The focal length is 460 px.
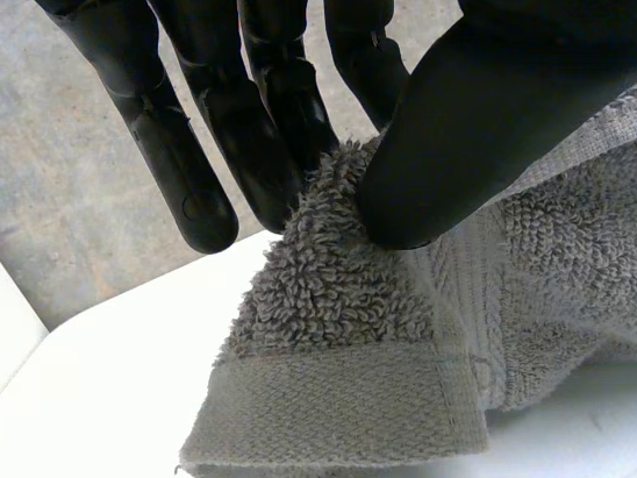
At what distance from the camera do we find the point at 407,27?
0.631 meters

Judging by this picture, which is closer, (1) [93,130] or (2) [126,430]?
(2) [126,430]

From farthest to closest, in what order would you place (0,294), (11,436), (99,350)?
1. (0,294)
2. (99,350)
3. (11,436)

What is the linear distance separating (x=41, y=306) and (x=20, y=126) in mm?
236

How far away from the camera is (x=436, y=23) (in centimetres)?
63.6

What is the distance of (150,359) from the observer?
0.404 metres

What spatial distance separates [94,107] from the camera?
0.579 meters

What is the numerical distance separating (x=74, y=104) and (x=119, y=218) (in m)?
0.150

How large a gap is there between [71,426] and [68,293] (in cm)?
32.6

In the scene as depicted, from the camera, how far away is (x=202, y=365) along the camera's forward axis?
1.167 ft

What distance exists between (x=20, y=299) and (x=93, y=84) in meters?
0.288

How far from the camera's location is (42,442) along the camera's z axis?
34.7 centimetres

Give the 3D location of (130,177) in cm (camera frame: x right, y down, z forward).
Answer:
(-24.6, -8.1, 60.9)

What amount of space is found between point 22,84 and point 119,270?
0.255 meters

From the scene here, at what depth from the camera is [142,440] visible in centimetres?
29.4

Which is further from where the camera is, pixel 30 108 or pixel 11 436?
pixel 30 108

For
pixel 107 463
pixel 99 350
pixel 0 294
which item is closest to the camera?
pixel 107 463

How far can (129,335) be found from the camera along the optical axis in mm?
480

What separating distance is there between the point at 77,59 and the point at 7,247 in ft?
0.837

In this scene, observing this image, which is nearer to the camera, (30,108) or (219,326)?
(219,326)

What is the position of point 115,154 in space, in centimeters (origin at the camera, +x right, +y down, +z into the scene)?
(-26.1, -11.0, 59.8)

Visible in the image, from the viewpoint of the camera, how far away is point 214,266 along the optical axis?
0.588 metres

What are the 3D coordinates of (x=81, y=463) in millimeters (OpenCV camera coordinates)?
(-152, 145, 299)
